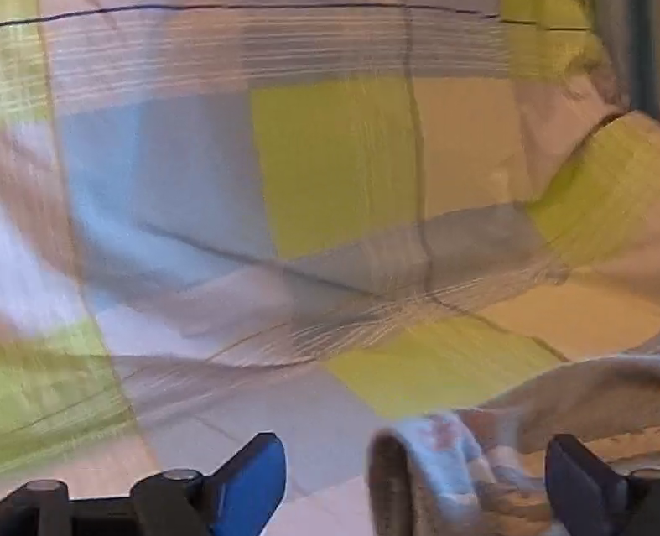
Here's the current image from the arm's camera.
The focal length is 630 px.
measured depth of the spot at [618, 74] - 28.5 inches
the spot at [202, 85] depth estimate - 18.5 inches
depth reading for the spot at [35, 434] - 17.1 inches
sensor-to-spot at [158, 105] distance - 17.7 inches
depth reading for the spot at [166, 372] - 19.2 inches
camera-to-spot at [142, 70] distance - 17.2 inches
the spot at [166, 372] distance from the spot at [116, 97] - 8.5 inches
